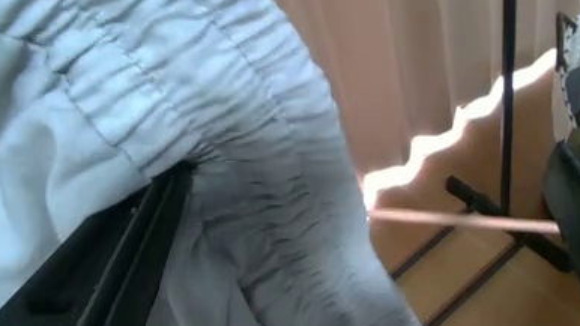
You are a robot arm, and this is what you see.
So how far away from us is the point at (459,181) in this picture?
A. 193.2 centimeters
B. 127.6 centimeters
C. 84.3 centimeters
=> B. 127.6 centimeters
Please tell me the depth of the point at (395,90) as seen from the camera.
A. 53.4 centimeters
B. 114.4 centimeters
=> B. 114.4 centimeters
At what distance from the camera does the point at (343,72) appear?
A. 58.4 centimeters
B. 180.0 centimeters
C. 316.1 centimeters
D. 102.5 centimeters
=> D. 102.5 centimeters
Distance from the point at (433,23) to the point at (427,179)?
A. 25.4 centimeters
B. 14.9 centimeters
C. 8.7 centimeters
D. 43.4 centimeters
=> D. 43.4 centimeters
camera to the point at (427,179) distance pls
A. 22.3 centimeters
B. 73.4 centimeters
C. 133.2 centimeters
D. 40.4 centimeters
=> C. 133.2 centimeters
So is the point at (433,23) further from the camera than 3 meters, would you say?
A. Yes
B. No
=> B. No
